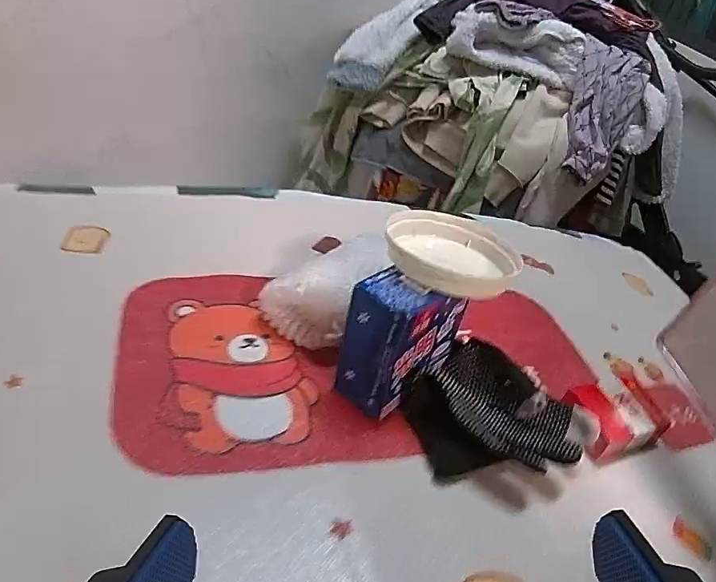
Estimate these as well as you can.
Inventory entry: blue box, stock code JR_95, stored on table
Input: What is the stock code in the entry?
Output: JR_95
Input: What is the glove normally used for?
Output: Protecting the hand
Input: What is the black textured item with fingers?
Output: A glove
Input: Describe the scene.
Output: A white table printed with a cartoon bear on a red patch holds several items, including a blue box, a shallow cream round piece, a dark glove and a red and white box. A pile of clothes and fabric is heaped up behind the table, next to a plain wall. Two dark blue gripper tips show at the bottom edge.
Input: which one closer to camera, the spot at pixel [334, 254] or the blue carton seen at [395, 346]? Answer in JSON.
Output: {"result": "blue carton seen at [395, 346]"}
